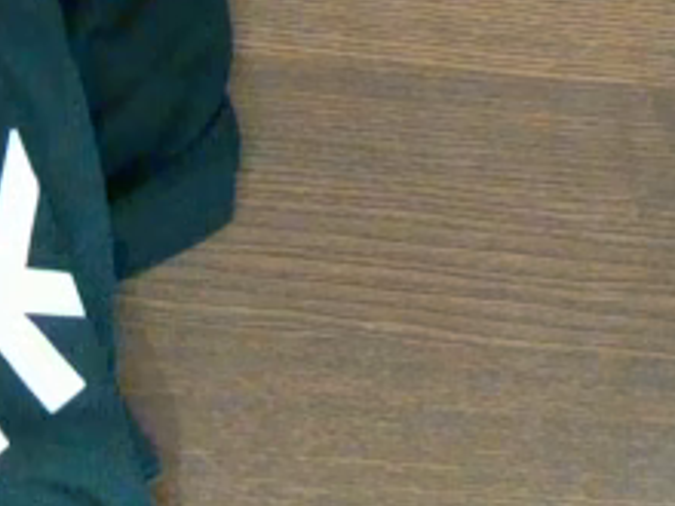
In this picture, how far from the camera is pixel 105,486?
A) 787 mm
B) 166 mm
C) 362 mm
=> C)
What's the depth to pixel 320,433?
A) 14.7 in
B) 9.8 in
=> A)
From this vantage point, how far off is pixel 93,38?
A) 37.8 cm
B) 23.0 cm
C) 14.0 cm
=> A)
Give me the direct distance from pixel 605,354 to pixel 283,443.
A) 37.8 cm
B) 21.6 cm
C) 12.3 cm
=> C)
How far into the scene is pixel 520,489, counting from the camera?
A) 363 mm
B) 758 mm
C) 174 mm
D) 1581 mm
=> A)
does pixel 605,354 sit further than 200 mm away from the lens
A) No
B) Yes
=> B)
